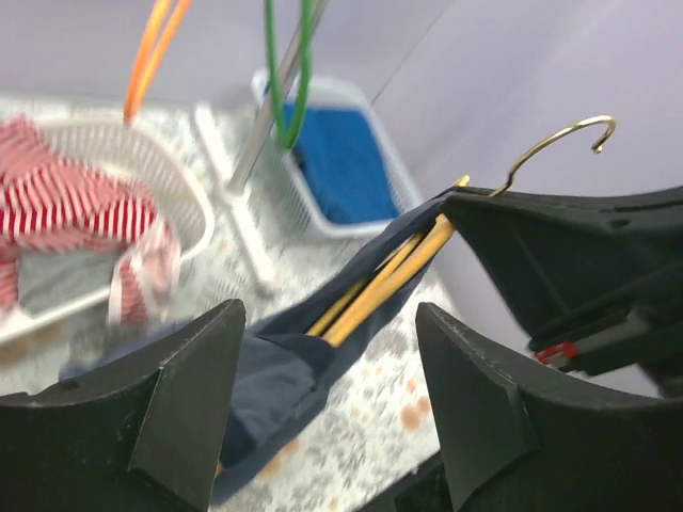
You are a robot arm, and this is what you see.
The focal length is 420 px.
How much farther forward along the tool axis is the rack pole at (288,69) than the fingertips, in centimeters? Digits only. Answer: 40.6
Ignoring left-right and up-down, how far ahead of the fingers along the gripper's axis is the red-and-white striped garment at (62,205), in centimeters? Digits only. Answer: 23.9
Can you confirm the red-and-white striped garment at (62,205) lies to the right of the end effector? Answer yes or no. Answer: No
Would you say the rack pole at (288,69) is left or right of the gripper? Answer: left
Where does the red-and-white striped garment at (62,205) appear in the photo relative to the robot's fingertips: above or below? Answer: Above
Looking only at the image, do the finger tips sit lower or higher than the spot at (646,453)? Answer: Higher
